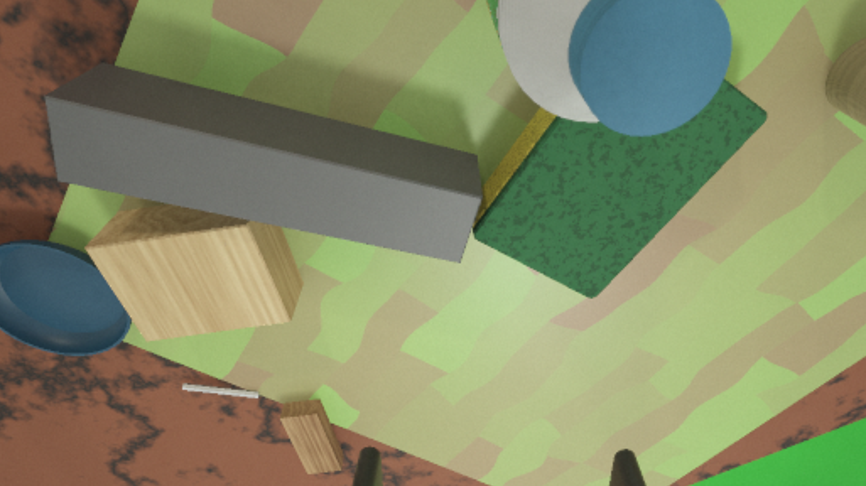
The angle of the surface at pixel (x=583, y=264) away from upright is 90 deg.
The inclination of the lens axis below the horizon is 57 deg.
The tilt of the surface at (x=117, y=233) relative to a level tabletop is 90 deg.
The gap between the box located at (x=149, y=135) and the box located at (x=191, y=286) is 9 millimeters.
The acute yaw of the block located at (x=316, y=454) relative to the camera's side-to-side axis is 81 deg.
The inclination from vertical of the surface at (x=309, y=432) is 90 deg.
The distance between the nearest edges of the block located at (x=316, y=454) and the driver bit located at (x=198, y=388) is 16 millimeters.
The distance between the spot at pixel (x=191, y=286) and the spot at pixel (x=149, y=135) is 78 millimeters.
